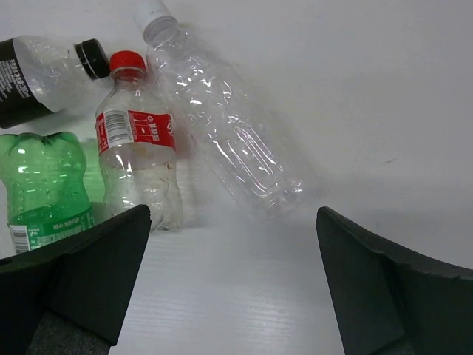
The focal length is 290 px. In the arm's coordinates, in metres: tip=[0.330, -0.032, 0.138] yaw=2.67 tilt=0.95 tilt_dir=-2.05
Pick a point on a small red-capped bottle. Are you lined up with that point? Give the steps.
Small red-capped bottle: pixel (137, 155)
Going straight down, the gripper lands at: (237, 206)
Gap right in the picture: about -0.075 m
Gap up in the picture: about 0.038 m
Picture right, in the arm's axes = (cos(yaw), sin(yaw)) = (cos(2.67), sin(2.67)) = (-0.891, 0.454)
Picture up, in the arm's axes = (-sin(yaw), cos(yaw)) = (-0.454, -0.891)
Move = gap right * picture right + gap up * picture up = -0.075 * (-0.891, 0.454) + 0.038 * (-0.454, -0.891) = (0.050, -0.068) m
New position = tip + move = (0.330, -0.032) + (0.050, -0.068) = (0.380, -0.100) m
Length of the move = sqrt(0.050^2 + (-0.068)^2) = 0.084 m
Lined up (within 0.02 m)? 0.084 >= 0.02, so no
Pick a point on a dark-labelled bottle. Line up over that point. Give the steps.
Dark-labelled bottle: pixel (37, 74)
Going straight down, the gripper lands at: (237, 206)
Gap right in the picture: about -0.157 m
Gap up in the picture: about 0.104 m
Picture right, in the arm's axes = (cos(yaw), sin(yaw)) = (cos(2.67), sin(2.67)) = (-0.891, 0.454)
Picture up, in the arm's axes = (-sin(yaw), cos(yaw)) = (-0.454, -0.891)
Move = gap right * picture right + gap up * picture up = -0.157 * (-0.891, 0.454) + 0.104 * (-0.454, -0.891) = (0.093, -0.164) m
New position = tip + move = (0.330, -0.032) + (0.093, -0.164) = (0.423, -0.196) m
Length of the move = sqrt(0.093^2 + (-0.164)^2) = 0.189 m
Lined up before moving (within 0.02 m)? 0.189 >= 0.02, so no
